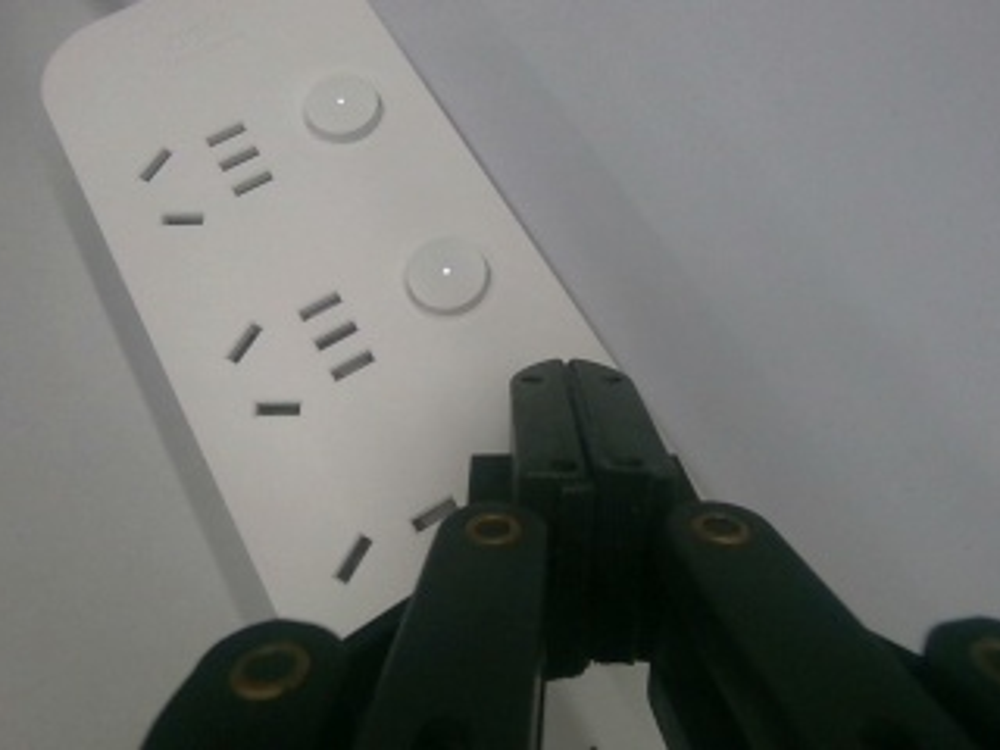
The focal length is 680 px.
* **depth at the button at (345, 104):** 13.0 cm
